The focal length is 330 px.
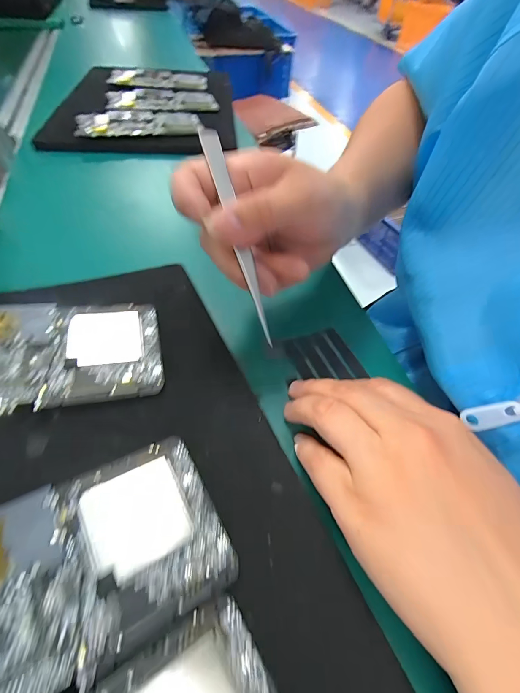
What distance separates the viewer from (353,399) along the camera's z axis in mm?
167

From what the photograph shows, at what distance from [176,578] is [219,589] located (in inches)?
0.75

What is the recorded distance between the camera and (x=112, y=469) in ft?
0.534

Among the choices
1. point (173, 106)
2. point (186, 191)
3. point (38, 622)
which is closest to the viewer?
point (38, 622)

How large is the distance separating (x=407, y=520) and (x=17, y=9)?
1.169m

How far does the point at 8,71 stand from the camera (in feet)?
2.673

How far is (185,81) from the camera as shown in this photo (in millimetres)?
541

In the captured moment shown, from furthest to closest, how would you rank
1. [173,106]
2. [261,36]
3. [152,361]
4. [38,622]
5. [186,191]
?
[261,36], [173,106], [152,361], [186,191], [38,622]

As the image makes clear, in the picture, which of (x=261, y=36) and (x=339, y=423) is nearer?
(x=339, y=423)

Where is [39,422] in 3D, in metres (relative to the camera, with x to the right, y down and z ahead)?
(-0.116, 0.040, 0.174)

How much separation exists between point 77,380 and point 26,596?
9.9 centimetres

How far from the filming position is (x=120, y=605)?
0.133m

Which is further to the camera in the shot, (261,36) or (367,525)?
(261,36)

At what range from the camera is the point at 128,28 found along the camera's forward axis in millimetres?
875

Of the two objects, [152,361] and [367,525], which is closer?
[367,525]

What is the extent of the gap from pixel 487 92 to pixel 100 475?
28.2 cm

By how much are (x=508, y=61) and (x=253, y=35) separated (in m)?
1.554

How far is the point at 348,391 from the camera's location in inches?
6.85

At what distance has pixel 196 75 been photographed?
556 millimetres

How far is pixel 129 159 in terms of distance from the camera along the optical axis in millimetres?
404

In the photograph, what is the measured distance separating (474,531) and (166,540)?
4.89 inches

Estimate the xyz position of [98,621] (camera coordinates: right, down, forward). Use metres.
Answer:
(-0.063, 0.107, 0.129)

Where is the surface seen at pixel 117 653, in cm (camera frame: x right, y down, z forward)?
(-5.3, 11.4, 12.3)
